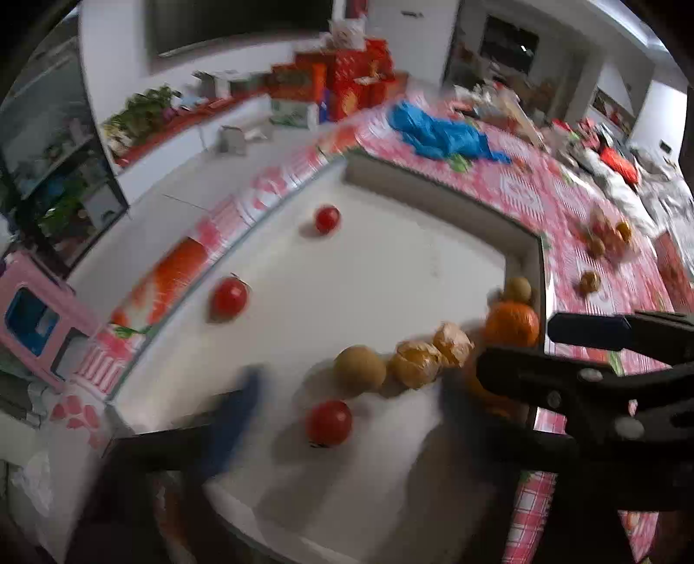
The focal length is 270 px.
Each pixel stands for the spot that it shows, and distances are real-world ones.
Going straight from the spot at pixel (384, 411) to the spot at pixel (162, 401) covers 137 mm.
Comparing the spot at pixel (384, 411) with the spot at pixel (236, 106), the nearer to the camera is the spot at pixel (384, 411).
Measured from the camera, the spot at pixel (162, 401) is 128 mm away.
